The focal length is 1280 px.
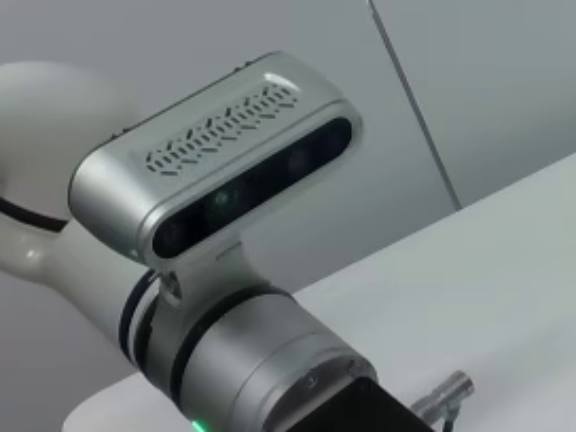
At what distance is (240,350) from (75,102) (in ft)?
0.489

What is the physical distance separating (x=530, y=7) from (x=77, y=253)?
1.654ft

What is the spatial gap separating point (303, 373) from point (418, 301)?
29.3 centimetres

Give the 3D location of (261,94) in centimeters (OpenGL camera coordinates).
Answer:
(-1.0, 4.4, -46.0)

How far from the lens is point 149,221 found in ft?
1.384

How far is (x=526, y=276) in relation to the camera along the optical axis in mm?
707

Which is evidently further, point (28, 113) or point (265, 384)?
point (28, 113)

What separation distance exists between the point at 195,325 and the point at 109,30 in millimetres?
480

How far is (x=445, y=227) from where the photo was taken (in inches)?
32.66

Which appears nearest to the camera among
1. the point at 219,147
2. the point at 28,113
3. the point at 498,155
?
the point at 219,147

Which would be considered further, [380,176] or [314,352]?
[380,176]

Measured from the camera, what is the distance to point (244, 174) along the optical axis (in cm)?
43.4

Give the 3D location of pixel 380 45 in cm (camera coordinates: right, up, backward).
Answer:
(6.7, 12.5, -93.5)

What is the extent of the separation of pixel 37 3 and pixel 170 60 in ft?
0.330

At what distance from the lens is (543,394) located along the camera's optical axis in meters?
0.586

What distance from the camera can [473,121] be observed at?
954 millimetres

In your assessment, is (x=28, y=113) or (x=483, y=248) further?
(x=483, y=248)

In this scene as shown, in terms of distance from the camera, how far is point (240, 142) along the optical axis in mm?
441

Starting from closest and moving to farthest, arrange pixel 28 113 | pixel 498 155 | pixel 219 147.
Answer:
pixel 219 147
pixel 28 113
pixel 498 155

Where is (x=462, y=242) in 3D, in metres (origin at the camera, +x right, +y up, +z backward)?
(0.108, -0.017, -0.792)

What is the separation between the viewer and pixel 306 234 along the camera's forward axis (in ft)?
3.189

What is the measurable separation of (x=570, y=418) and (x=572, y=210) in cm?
22.8

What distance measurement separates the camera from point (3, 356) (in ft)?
3.229
